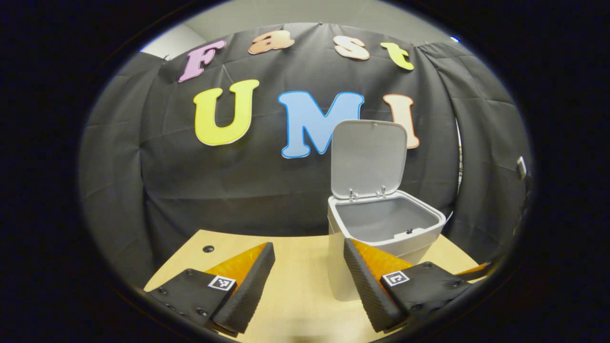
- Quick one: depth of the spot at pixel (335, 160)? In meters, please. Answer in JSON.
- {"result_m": 0.487}
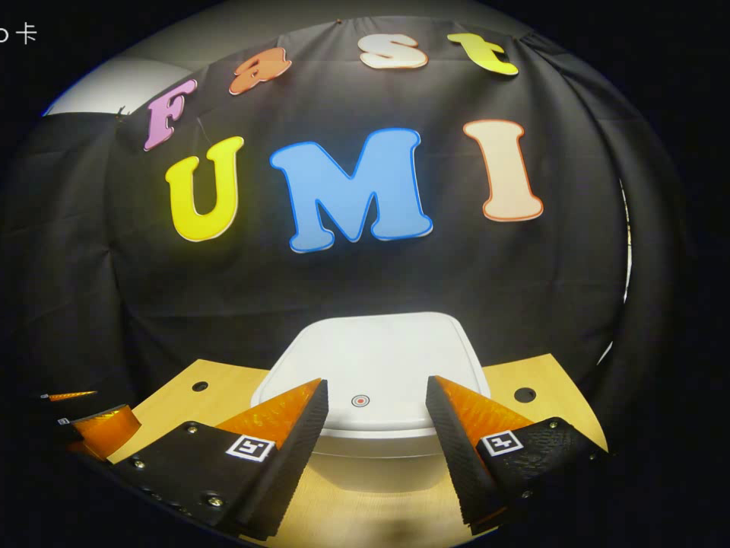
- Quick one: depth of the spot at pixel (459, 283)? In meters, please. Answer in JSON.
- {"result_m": 0.539}
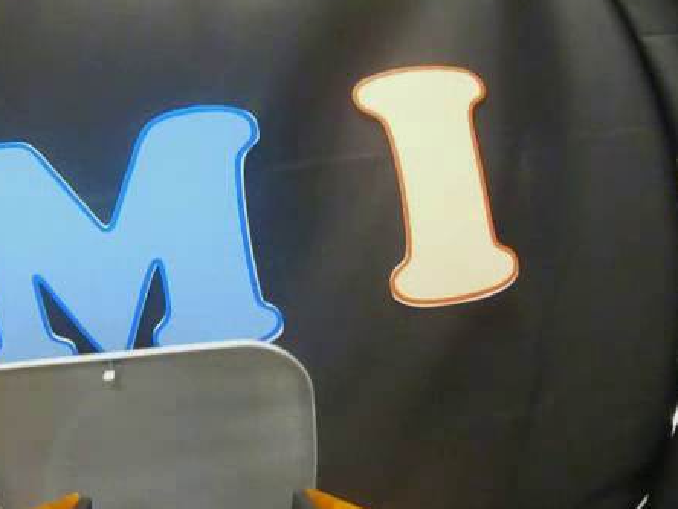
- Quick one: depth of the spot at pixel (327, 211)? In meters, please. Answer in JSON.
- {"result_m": 0.513}
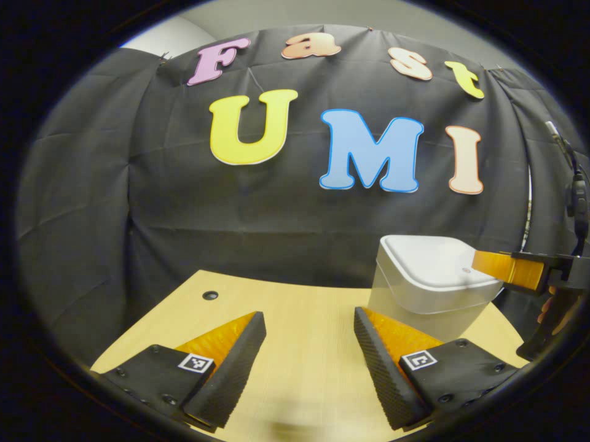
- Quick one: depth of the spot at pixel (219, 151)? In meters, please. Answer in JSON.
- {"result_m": 0.925}
